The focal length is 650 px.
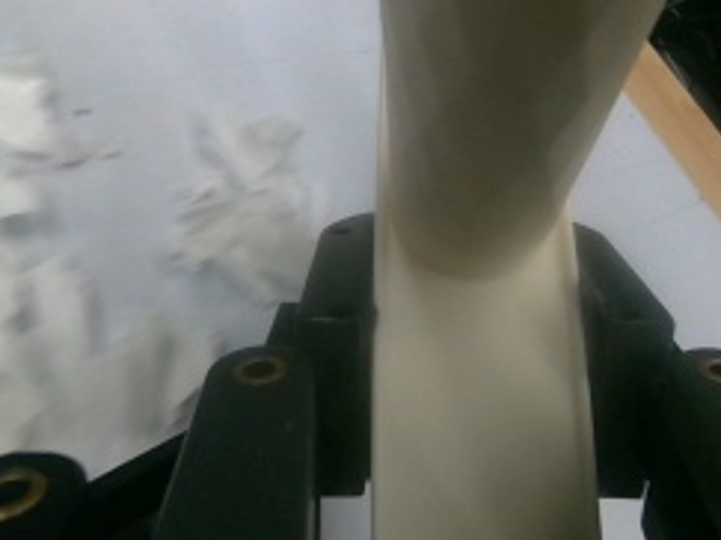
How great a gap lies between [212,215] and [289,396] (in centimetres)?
15.6

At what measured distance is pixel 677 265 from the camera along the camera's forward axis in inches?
11.50

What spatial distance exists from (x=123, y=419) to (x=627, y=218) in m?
0.232

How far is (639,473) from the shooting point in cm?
8.0

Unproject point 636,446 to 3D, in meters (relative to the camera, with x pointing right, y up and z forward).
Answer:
(0.035, -0.022, 0.079)

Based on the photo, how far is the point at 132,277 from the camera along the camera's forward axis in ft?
0.643

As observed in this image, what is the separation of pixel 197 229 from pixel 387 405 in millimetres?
144

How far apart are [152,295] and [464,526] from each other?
0.144 m

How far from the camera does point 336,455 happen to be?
3.16 inches

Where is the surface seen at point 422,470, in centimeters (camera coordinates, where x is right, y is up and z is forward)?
(0.8, -2.4, 7.7)

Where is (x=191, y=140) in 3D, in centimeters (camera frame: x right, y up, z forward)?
(-5.8, 4.5, 22.8)

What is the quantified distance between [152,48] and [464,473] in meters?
0.214

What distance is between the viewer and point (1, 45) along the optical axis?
0.217 metres

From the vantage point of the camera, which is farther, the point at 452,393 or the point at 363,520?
the point at 363,520

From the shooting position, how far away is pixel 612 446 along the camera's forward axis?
0.080m

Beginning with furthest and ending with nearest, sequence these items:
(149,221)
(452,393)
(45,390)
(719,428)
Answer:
(149,221), (45,390), (452,393), (719,428)

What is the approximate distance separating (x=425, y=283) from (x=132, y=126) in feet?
0.536

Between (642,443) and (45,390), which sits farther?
(45,390)

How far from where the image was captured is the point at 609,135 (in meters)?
0.322

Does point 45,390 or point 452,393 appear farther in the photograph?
point 45,390

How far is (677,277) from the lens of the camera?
288mm

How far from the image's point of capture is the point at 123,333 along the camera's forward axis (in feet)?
0.613

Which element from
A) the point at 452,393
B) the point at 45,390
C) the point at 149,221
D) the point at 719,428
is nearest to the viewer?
the point at 719,428
